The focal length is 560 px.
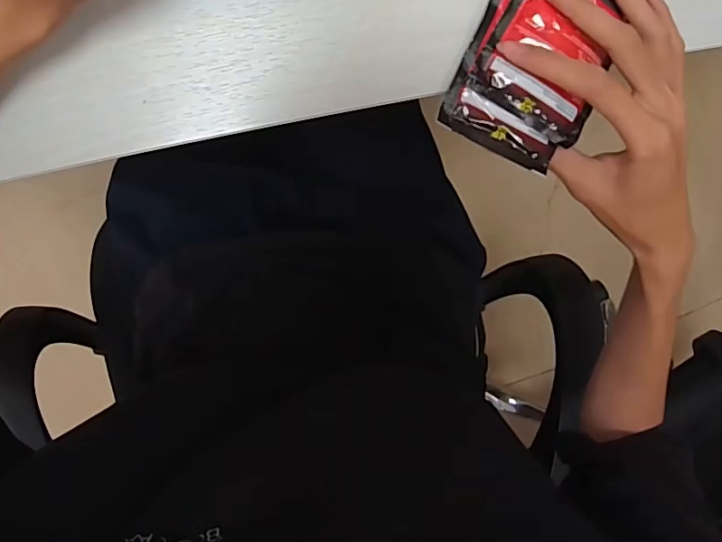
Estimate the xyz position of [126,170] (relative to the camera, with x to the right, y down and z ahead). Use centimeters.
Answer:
(-22.4, -8.6, 49.1)

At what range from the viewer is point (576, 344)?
1.702 ft

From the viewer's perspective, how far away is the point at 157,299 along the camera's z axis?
0.490 meters

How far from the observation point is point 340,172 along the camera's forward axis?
1.489 feet

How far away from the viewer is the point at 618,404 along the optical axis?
0.377 metres

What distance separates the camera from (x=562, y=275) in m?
0.533

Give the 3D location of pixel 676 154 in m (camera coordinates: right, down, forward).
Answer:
(0.166, -0.054, 0.254)

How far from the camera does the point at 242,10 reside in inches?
9.26

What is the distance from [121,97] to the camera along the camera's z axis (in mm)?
237

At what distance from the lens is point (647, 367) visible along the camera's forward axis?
35.2 centimetres

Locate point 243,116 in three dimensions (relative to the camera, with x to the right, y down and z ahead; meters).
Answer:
(-0.056, -0.071, 0.251)

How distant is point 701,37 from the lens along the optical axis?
0.945 feet
